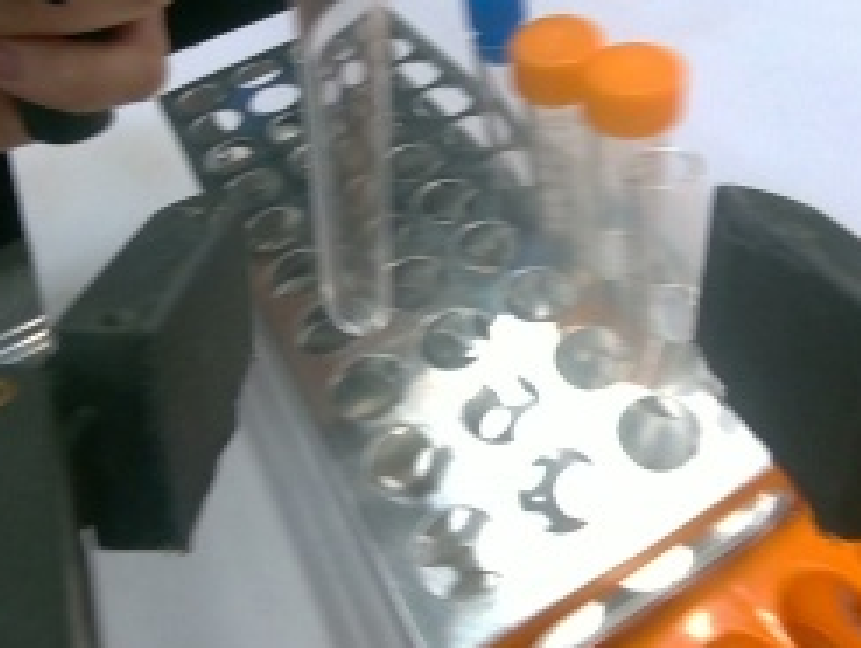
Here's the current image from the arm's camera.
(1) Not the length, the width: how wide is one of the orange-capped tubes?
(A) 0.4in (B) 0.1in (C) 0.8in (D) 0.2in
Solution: (C) 0.8in
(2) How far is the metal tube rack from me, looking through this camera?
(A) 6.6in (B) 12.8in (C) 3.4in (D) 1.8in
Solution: (A) 6.6in
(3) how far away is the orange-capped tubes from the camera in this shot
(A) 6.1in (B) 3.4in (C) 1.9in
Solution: (A) 6.1in
